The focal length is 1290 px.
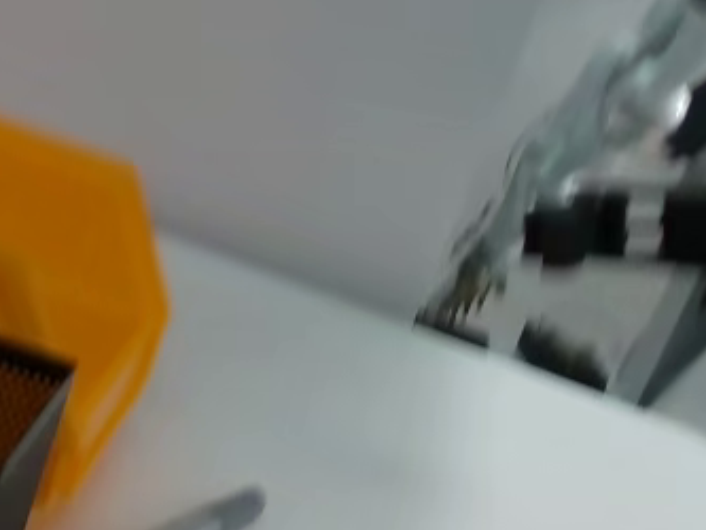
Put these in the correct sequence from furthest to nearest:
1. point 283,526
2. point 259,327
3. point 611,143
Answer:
point 611,143 > point 259,327 > point 283,526

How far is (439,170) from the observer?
0.842m

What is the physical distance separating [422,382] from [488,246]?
1.320 meters

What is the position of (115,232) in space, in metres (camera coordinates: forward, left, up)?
(0.537, 0.099, 0.014)

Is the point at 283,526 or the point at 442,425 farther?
the point at 442,425

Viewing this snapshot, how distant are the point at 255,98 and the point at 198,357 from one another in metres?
0.233

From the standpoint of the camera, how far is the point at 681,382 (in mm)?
2073

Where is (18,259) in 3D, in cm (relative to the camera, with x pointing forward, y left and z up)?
(40.9, 10.6, 0.2)

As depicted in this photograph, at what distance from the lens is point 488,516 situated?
60.8cm

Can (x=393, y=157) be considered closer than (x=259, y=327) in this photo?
No

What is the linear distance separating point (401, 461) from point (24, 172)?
232mm

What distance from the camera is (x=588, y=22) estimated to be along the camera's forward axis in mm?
2567

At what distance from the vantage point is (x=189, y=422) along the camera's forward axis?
1.952 ft

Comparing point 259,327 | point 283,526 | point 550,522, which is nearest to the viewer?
point 283,526

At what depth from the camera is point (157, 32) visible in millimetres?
831

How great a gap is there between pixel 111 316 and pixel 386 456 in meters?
0.165

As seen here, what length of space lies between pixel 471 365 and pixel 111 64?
30.4cm

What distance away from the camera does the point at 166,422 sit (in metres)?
0.588

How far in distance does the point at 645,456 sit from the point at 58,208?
0.379m

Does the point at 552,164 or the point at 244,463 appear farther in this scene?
the point at 552,164

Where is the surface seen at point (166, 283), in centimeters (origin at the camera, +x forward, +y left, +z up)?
(74.6, 10.8, -1.0)

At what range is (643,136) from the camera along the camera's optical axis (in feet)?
6.133

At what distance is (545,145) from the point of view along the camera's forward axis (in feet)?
6.606
